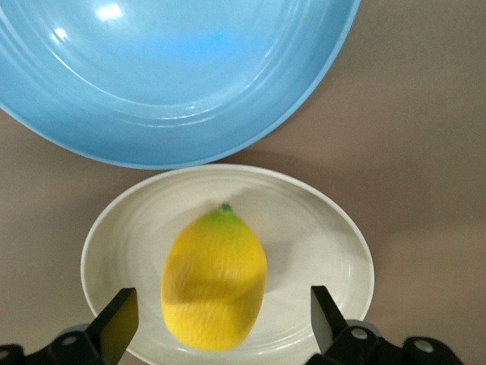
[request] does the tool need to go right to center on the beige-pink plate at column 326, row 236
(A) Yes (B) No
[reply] (A)
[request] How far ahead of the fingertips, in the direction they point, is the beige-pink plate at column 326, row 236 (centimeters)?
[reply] 2.7 cm.
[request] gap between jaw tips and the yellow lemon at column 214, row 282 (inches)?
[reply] 0.3 in.
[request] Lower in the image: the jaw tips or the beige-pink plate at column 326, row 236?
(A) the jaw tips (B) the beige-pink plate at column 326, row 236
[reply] (A)
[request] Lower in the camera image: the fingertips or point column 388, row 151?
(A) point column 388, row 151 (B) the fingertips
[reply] (B)
